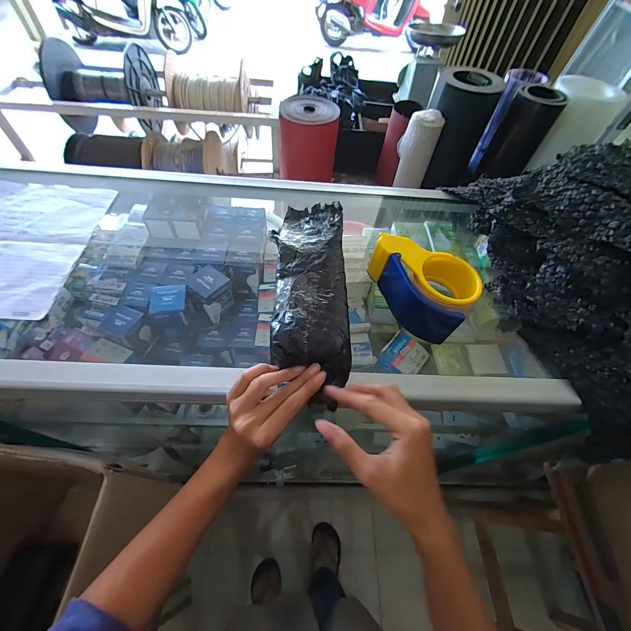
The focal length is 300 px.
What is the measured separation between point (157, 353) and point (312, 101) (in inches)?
47.62

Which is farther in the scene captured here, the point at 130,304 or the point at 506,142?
the point at 506,142

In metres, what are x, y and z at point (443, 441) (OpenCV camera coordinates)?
(0.316, 0.313, 0.747)

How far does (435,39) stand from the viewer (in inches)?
55.55

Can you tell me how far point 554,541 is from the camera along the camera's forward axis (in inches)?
44.15

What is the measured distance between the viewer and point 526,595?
1.213m

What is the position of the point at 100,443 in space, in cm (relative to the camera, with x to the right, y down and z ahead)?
(-50.3, 30.0, 70.6)

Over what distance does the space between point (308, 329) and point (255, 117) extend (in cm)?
116.0

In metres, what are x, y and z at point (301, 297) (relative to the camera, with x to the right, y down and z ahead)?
(-0.015, -0.019, 0.319)

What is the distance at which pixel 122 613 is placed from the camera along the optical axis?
252mm

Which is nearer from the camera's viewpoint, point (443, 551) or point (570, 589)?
point (443, 551)

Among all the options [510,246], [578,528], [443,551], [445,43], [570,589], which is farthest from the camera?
[445,43]

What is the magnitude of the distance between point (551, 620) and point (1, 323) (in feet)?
6.199

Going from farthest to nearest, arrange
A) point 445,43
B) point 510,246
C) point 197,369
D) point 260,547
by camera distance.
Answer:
point 260,547, point 445,43, point 510,246, point 197,369

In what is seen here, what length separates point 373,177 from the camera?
62.41 inches

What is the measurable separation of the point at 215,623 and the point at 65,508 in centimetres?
71.3

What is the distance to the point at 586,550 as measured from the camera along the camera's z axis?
0.547 metres

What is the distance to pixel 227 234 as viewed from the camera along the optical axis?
1.773 feet

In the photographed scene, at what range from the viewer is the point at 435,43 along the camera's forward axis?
4.644 feet

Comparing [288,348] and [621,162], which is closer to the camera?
[288,348]

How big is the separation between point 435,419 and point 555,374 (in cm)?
45.8

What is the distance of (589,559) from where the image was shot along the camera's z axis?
0.540 m

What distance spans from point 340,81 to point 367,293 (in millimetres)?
1613
